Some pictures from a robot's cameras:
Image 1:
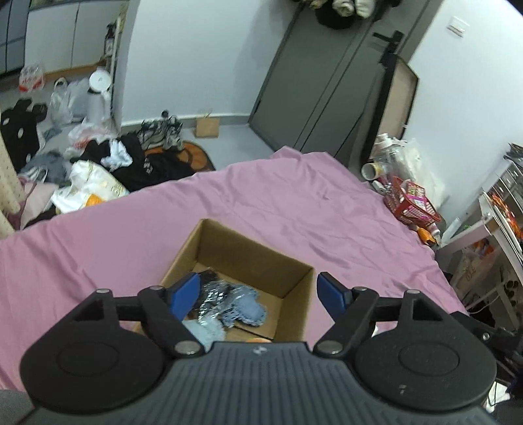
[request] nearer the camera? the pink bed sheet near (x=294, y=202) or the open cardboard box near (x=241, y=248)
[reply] the open cardboard box
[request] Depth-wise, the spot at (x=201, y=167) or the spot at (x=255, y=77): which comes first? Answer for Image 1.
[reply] the spot at (x=201, y=167)
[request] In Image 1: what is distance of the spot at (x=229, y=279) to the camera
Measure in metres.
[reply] 0.337 m
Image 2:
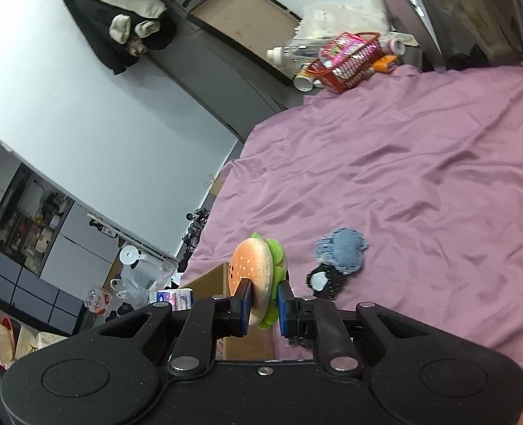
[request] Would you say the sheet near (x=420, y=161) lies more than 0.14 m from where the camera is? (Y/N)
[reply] Y
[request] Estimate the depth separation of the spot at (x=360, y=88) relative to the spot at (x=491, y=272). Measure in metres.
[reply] 0.318 m
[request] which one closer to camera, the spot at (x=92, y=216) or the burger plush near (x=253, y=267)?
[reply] the burger plush near (x=253, y=267)
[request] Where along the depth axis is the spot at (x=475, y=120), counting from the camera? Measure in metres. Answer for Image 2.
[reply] 0.291 m
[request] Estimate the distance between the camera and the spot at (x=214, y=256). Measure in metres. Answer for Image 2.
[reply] 0.574 m
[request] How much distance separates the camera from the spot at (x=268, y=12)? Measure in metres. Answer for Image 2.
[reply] 0.803 m
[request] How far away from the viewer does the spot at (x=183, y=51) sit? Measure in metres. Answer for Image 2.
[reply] 1.230 m
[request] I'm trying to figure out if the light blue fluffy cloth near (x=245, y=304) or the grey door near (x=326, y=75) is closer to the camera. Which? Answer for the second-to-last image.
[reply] the light blue fluffy cloth
